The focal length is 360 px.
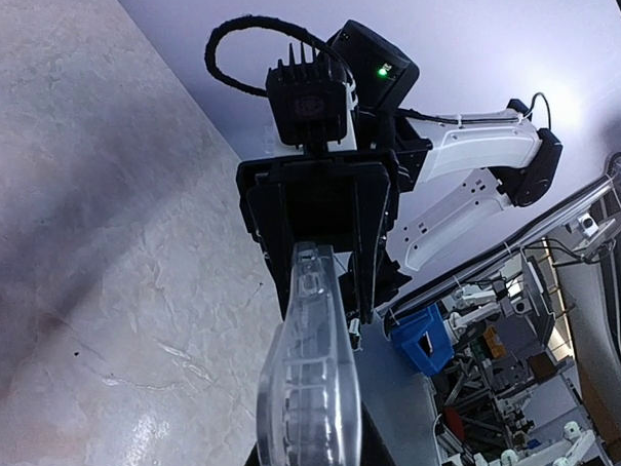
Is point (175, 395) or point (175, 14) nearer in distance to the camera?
point (175, 395)

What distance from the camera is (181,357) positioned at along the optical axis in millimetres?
278

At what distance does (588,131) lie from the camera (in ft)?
2.089

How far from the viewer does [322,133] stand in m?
0.178

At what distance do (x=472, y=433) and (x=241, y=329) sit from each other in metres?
3.693

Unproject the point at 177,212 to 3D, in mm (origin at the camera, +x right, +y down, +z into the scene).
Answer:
(-148, -22, 385)

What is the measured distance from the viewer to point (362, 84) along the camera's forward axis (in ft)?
0.849

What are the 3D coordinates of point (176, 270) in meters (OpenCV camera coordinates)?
(-0.130, 0.036, 0.334)

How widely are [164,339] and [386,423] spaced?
43.8 centimetres

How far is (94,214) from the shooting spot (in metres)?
0.272

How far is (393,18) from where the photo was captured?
0.578 meters

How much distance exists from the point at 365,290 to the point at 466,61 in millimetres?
616

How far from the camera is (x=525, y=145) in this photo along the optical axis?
14.50 inches

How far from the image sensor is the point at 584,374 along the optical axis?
3.572m

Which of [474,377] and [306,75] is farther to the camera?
[474,377]

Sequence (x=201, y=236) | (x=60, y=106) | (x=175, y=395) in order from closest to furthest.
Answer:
(x=175, y=395) < (x=60, y=106) < (x=201, y=236)

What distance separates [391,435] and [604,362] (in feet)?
15.944

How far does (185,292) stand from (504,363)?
160.54 inches

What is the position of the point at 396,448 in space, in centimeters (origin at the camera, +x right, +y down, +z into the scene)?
(14.5, 36.3, 52.7)

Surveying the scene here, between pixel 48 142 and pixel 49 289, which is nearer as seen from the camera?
pixel 49 289

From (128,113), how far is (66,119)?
0.369ft

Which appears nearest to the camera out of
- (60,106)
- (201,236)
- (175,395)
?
(175,395)

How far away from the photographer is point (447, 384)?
354.6 centimetres
